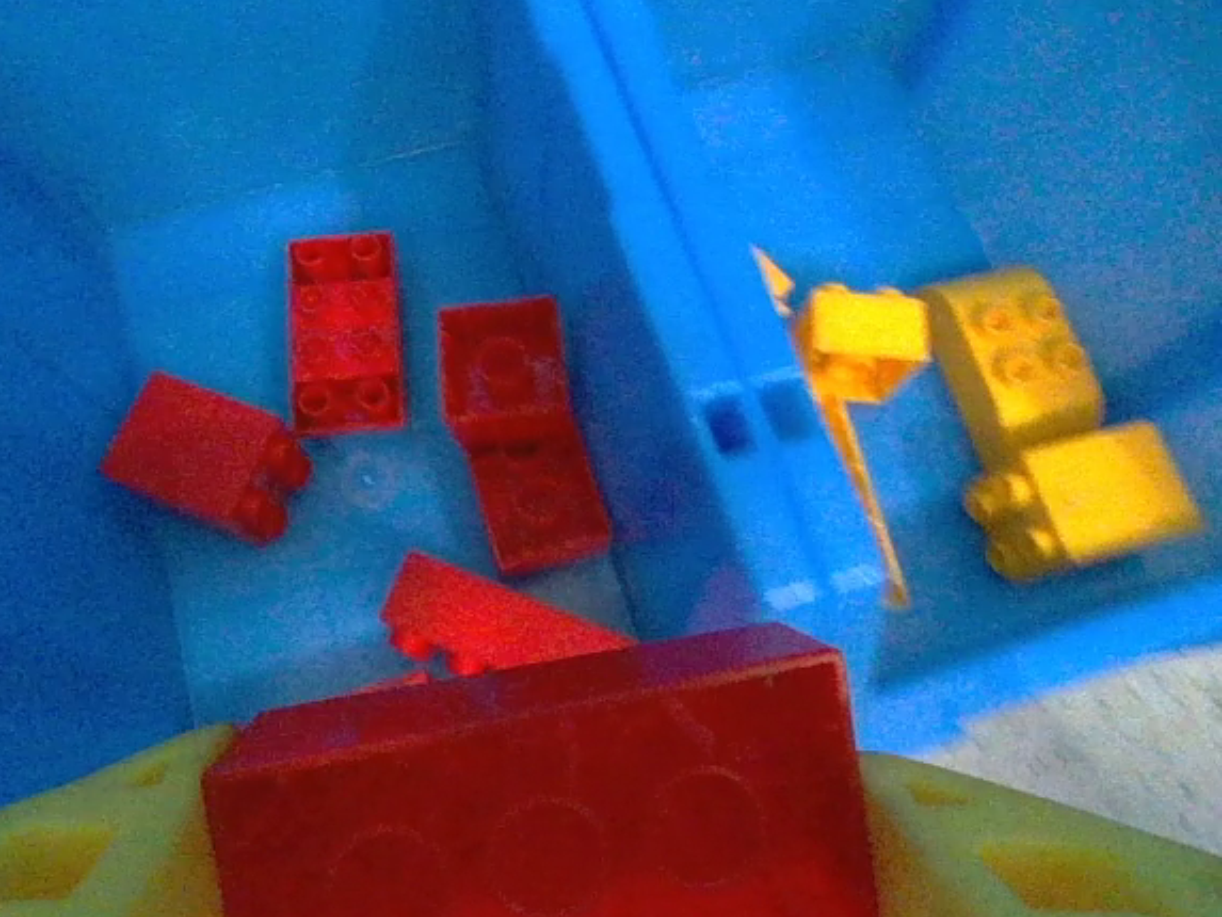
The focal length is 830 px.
For the red lego at (632, 822), the stationary target, which direction must the yellow lego at (1011, 357) be moved horizontally in the image? -> left
To reach the yellow brick at (1086, 500), does the red lego at (632, 822) need to go left or right, judging by the image? -> right
Is the 0.77 inches opening of the gripper too small for the yellow brick at (1086, 500)? -> yes
With the camera as the reference point, is the red lego at (632, 822) closer or farther than the yellow brick at (1086, 500)? -> closer
